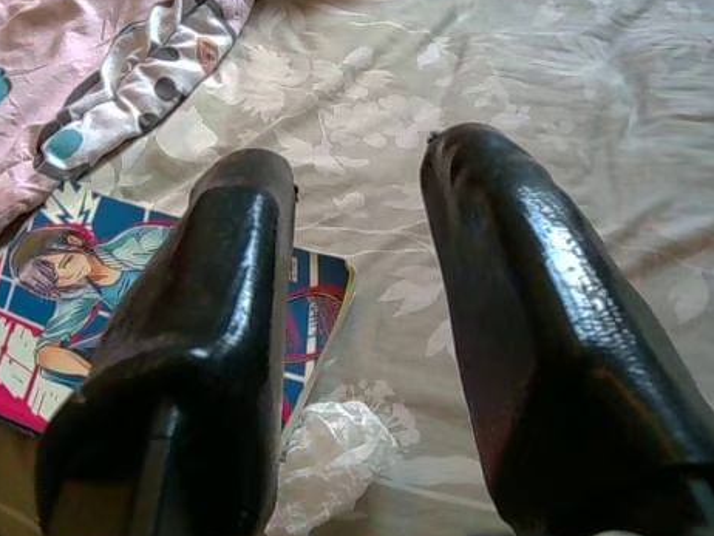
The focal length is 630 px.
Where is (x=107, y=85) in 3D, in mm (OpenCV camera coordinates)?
(-193, -141, 472)

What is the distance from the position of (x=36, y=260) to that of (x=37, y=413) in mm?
102

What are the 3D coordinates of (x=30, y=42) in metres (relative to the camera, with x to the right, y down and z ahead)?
(-0.271, -0.187, 0.503)

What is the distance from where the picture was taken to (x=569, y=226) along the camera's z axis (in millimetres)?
74

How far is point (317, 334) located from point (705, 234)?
0.830 ft

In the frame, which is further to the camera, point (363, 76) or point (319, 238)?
point (363, 76)

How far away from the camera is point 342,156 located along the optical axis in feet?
1.461

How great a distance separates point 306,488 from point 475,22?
17.33 inches

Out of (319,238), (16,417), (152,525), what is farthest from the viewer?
(319,238)

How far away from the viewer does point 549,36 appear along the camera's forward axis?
538 mm

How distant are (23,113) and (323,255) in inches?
10.85

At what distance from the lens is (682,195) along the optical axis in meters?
0.411

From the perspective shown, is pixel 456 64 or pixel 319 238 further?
pixel 456 64

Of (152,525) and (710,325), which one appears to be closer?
(152,525)

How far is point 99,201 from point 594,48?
0.417 meters

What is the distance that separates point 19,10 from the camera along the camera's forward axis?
20.37 inches

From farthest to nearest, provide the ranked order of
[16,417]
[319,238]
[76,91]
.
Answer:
[76,91], [319,238], [16,417]

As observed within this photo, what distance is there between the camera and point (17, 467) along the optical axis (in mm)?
324

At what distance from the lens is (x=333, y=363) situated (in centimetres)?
33.9

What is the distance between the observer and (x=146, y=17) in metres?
0.519

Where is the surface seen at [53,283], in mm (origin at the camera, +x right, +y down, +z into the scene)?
(-180, 9, 364)

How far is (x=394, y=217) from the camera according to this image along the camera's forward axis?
1.338 feet

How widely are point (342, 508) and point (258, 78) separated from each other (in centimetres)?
36.0
